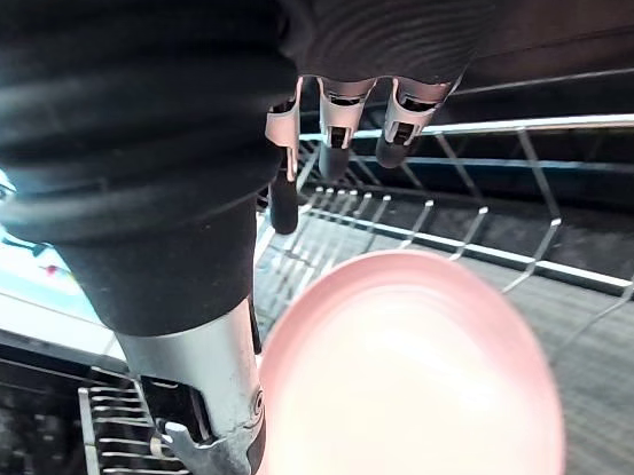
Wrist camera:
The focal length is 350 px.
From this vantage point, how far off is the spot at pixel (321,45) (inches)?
2.8 in

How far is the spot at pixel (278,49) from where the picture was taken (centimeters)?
5.7 cm

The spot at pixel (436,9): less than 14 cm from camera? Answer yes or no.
yes

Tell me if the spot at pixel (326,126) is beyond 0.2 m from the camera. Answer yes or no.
no

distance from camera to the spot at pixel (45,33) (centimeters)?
3.9 cm

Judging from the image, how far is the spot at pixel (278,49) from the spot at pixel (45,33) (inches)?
1.2 in

